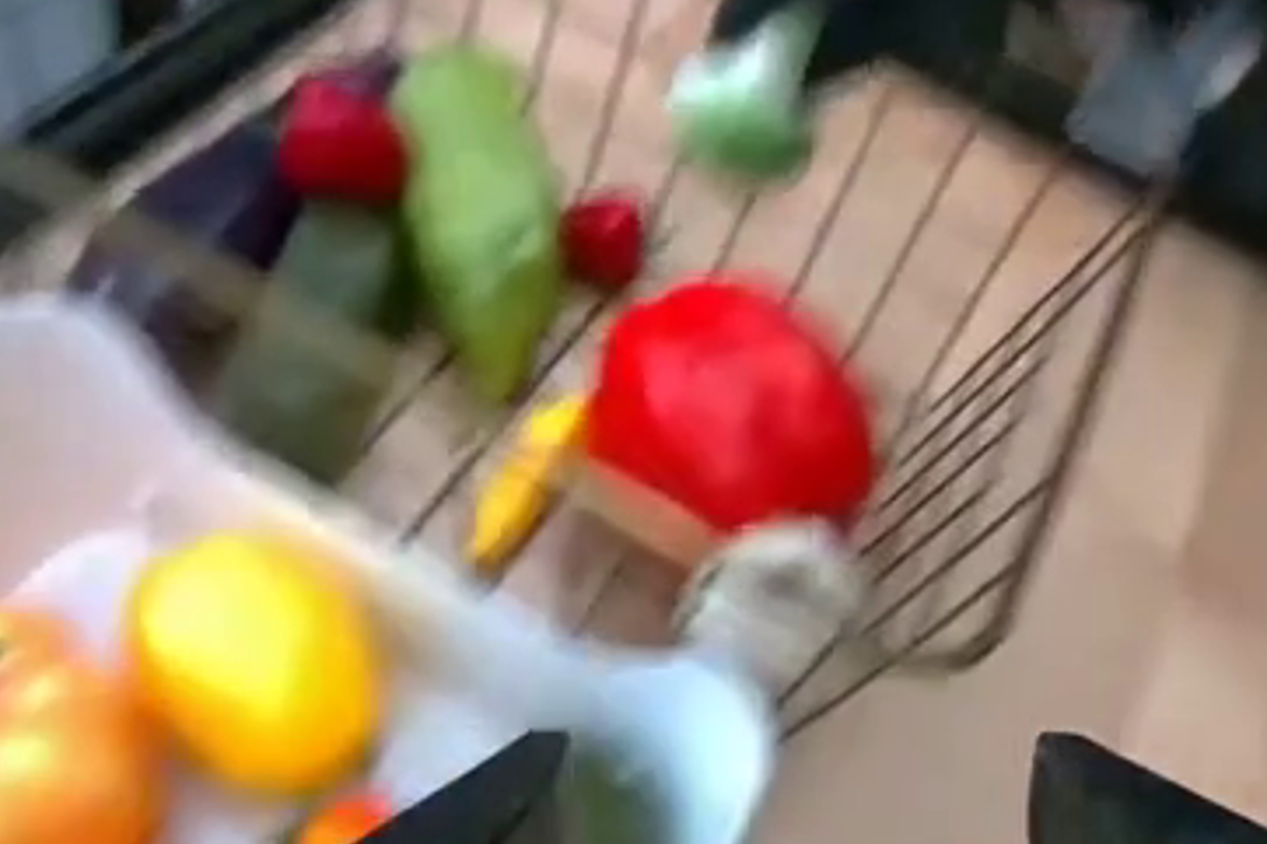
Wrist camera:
**need width of the small red tomato-like fruit at (337,134)
Answer in a sentence.**
Measured across, the small red tomato-like fruit at (337,134) comes to 1.4 inches.

**Could you tell me the width of the small green toy vegetable at (484,183)? Answer in a sentence.**
For the small green toy vegetable at (484,183), the width is 1.8 inches.

